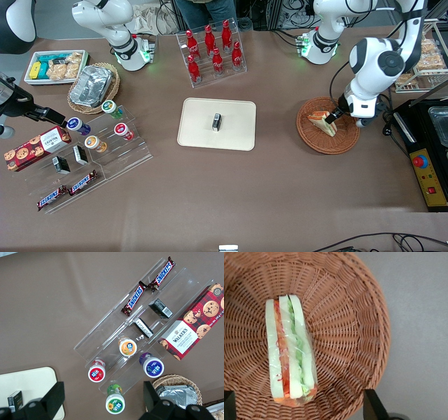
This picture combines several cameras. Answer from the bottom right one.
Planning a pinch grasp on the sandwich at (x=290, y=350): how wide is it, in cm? Approx. 5.0cm
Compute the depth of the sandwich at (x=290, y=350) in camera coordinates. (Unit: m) Approx. 0.250m
